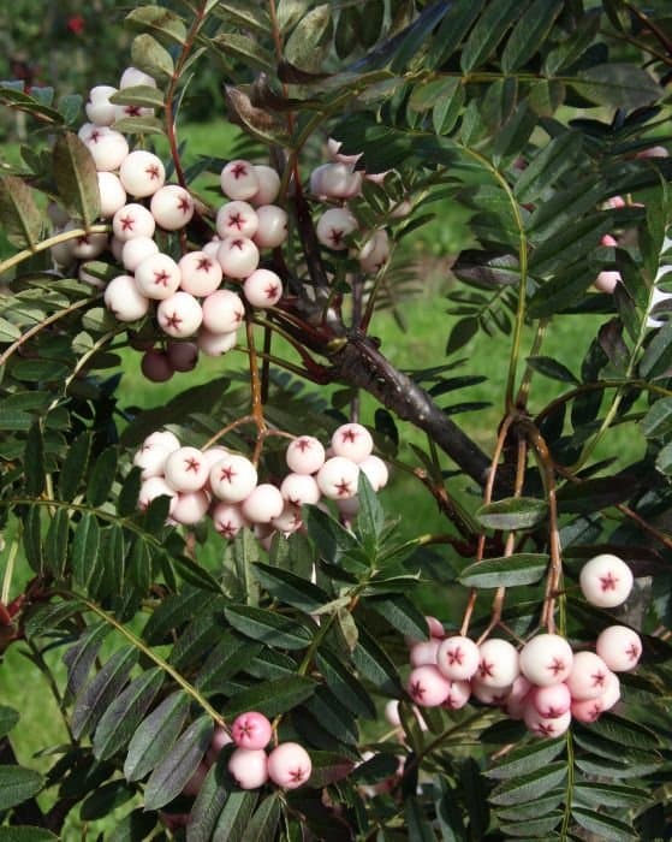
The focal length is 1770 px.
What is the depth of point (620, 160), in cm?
38.3
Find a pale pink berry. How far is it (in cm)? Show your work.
Pixel: (606, 581)
Edge pixels: (600, 555), (612, 608)
Size in pixels = sqrt((612 - 600)^2 + (608 - 555)^2) = 54 px
Real size ≈ 1.0 cm
Distance = focal length * real size / size in pixels = 1770 * 1.0 / 54 = 32.8 cm
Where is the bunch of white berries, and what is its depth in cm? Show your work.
Pixel: (242, 486)
Edge pixels: (141, 488), (386, 472)
Size in pixels = sqrt((386 - 141)^2 + (488 - 472)^2) = 246 px
Real size ≈ 5.0 cm
Distance = focal length * real size / size in pixels = 1770 * 5.0 / 246 = 36.0 cm
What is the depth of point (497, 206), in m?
0.36
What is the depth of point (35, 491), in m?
0.36
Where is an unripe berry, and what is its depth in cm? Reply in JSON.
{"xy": [546, 659], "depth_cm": 32.3}
